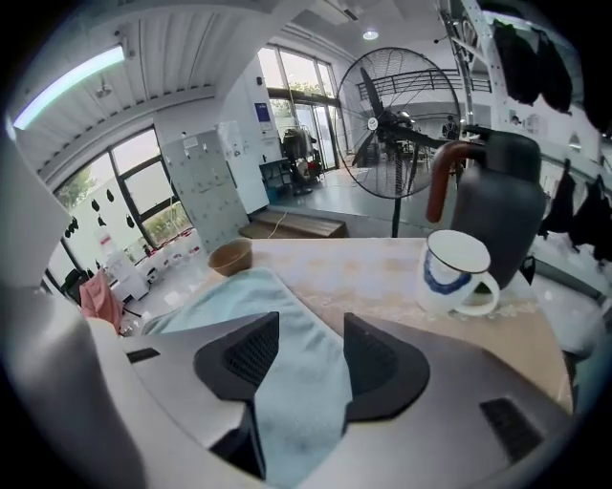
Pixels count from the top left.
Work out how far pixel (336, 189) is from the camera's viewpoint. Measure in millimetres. I'd say 2571 mm.
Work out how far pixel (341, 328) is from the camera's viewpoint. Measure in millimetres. I'd say 173 mm.
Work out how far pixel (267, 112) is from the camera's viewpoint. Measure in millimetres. I'd say 2511 mm.
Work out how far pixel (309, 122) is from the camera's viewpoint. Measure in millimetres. I'd say 3570 mm.
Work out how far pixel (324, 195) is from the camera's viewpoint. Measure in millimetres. I'd say 2404 mm.
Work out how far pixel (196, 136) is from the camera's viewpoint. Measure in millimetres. I'd say 1581 mm.
